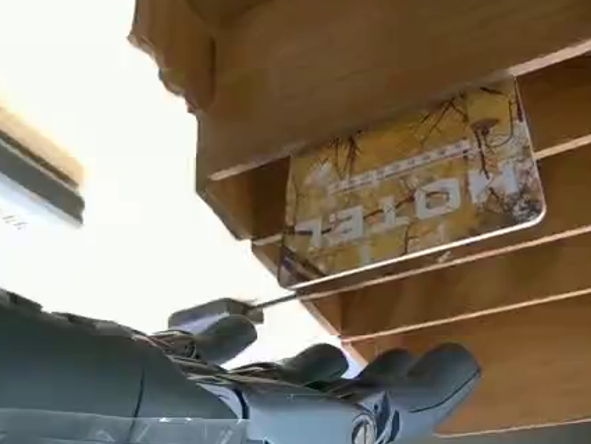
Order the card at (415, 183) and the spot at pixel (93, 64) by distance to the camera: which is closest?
Going with the card at (415, 183).
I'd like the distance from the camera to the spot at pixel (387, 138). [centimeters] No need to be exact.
About 13 centimeters.
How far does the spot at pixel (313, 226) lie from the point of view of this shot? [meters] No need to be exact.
Depth: 0.13 meters.
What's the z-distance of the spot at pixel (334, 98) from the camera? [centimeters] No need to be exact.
It's 14 centimeters away.
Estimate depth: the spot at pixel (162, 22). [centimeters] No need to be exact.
Somewhere near 16 centimeters.
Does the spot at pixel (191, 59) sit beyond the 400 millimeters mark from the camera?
No.
